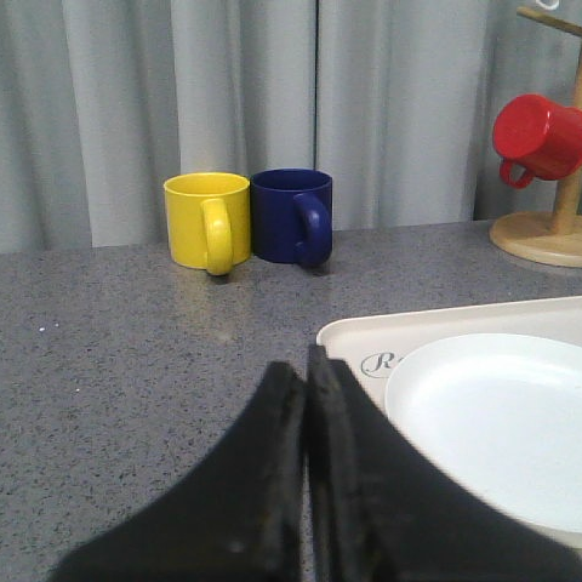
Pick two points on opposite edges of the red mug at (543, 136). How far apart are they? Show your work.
Real size ≈ 8.7 cm
Endpoints: (534, 94), (553, 180)
Apparent size = √((553 - 534)² + (180 - 94)²) = 88 px
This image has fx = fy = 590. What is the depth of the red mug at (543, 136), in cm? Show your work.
Depth = focal length × real size / apparent size = 590 × 8.7 / 88 = 58.3 cm
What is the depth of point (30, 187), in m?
0.660
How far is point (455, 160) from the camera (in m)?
0.707
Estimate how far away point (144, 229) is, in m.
0.687
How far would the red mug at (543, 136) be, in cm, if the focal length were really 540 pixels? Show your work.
Depth = focal length × real size / apparent size = 540 × 8.7 / 88 = 53.4 cm
